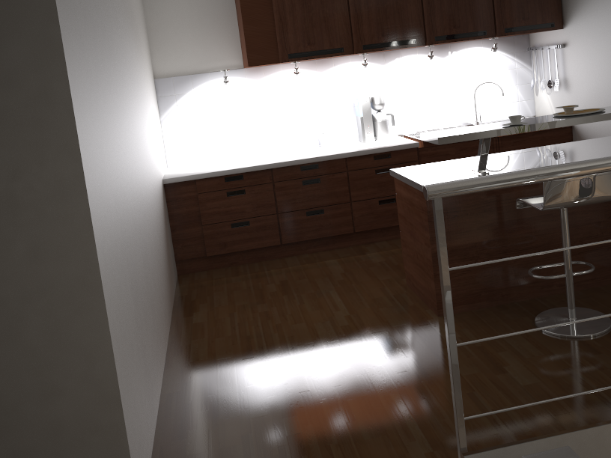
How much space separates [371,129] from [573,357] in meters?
2.99

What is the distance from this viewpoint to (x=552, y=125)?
11.7 ft

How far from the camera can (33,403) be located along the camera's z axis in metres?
2.34

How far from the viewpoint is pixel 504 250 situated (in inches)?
153

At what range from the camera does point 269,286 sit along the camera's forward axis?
483 centimetres

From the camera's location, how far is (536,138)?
5.57m

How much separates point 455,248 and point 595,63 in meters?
2.36

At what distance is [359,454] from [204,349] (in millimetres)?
1430

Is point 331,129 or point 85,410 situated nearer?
point 85,410

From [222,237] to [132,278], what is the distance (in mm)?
2381

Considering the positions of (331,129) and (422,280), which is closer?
(422,280)

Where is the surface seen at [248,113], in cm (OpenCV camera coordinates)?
(-50, -103, 577)

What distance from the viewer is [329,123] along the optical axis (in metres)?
5.90

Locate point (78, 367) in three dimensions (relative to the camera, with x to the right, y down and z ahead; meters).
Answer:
(-0.78, 0.46, 2.34)

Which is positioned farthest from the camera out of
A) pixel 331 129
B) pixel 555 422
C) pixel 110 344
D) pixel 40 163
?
pixel 331 129

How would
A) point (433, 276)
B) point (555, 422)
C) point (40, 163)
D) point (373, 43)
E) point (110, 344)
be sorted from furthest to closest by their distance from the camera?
point (373, 43), point (433, 276), point (555, 422), point (110, 344), point (40, 163)

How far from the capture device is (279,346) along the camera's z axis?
382 centimetres

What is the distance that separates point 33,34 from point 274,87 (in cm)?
379

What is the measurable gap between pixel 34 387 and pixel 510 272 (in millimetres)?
2673

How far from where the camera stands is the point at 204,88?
566 cm

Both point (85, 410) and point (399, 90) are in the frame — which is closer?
point (85, 410)

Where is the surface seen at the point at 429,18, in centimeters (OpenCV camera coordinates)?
(102, -172, 519)

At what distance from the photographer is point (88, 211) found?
7.30 feet
